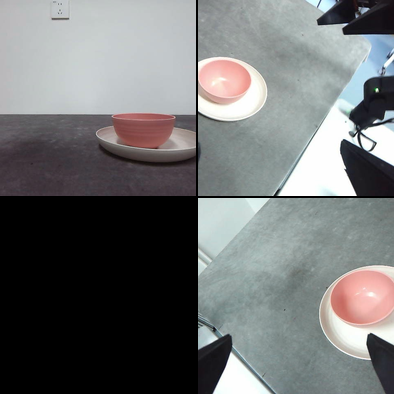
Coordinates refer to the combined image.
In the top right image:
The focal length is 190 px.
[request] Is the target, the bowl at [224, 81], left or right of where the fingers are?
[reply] Left.
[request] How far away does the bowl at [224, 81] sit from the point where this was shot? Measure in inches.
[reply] 19.2 in.
